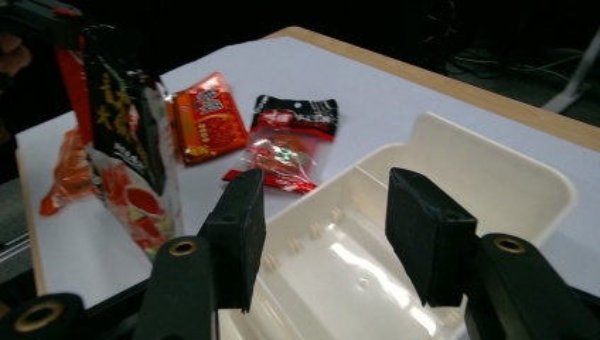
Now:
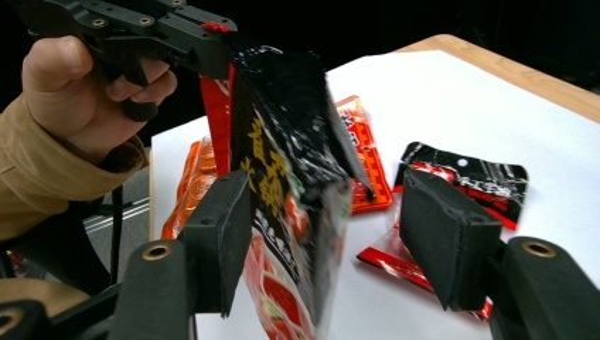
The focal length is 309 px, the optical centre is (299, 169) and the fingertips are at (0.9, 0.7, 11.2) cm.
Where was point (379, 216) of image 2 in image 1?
[240, 151]
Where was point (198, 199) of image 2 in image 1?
[77, 168]
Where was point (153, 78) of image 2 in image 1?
[6, 50]
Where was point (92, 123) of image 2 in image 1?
out of view
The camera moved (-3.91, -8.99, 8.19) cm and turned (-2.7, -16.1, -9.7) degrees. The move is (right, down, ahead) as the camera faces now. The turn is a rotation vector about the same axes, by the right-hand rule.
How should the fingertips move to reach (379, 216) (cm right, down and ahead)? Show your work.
In image 1: (240, 151)
Lens distortion: small
With the camera's turn undone = (240, 151) rotated by (2.7, 16.1, 9.7) degrees = (332, 134)
Shift in y = 134 - 216 = -82 px
Pixels from centre = 134 - 169 = -35 px
Depth = (focal length * move down - pixels from centre * move ahead) / shift = (309 * (-8.99) - (-35) * 8.19) / (-82) = (-2777.91 - (-286.65)) / (-82) = -2491.26 / (-82) = 30.4 cm
Right of the camera = (x - centre x) * depth / focal length = (379 - 299) * 30.4 / 309 = 7.9 cm
Down from the camera = (y - centre y) * depth / focal length = (216 - 169) * 30.4 / 309 = 4.6 cm
Offset = (right, down, depth) - fingertips = (7.9, 4.6, 30.4) - (0.9, 0.7, 11.2) = (7.0, 3.9, 19.2) cm
Between the fingers? no
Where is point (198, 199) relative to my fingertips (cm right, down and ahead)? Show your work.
In image 1: (77, 168)
Lens distortion: small
With the camera's turn undone = (77, 168) rotated by (2.7, 16.1, 9.7) degrees = (192, 129)
Shift in y = 129 - 199 = -70 px
Pixels from centre = 129 - 169 = -40 px
Depth = (focal length * move down - pixels from centre * move ahead) / shift = (309 * (-8.99) - (-40) * 8.19) / (-70) = (-2777.91 - (-327.6)) / (-70) = -2450.31 / (-70) = 35.0 cm
Right of the camera = (x - centre x) * depth / focal length = (198 - 299) * 35.0 / 309 = -11.4 cm
Down from the camera = (y - centre y) * depth / focal length = (199 - 169) * 35.0 / 309 = 3.4 cm
Offset = (right, down, depth) - fingertips = (-11.4, 3.4, 35.0) - (0.9, 0.7, 11.2) = (-12.3, 2.7, 23.8) cm
Between the fingers? no
